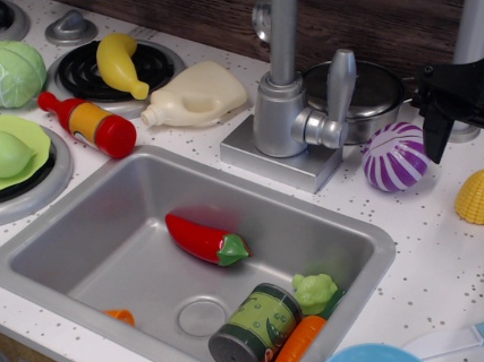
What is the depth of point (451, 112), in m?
0.422
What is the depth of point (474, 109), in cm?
42.3
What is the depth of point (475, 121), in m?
0.425
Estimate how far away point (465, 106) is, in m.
0.424
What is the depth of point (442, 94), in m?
0.419
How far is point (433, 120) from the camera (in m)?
0.424
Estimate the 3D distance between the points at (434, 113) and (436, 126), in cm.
1.1
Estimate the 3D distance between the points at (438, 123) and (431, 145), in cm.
2.3
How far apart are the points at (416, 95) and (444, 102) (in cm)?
1.9
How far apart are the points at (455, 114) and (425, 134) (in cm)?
2.2
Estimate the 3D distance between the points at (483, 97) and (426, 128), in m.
0.045
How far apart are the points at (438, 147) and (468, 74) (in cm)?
5.2
